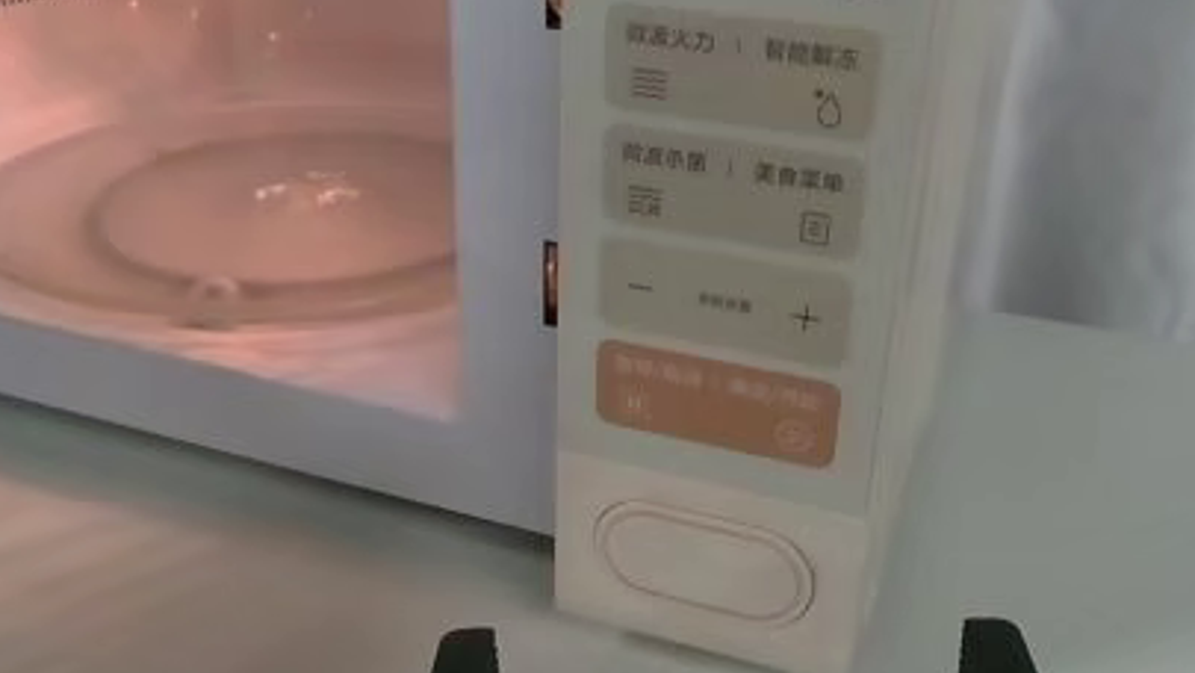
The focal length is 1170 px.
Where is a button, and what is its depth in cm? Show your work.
Pixel: (712, 562)
Opposite edges: (597, 535), (812, 588)
Apparent size = √((812 - 597)² + (588 - 535)²) = 221 px
Actual size ≈ 5.6 cm
Distance from the camera = focal length × actual size / apparent size = 1170 × 5.6 / 221 = 29.6 cm
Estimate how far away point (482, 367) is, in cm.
29.6
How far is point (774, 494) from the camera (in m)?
0.277
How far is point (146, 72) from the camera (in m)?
0.570
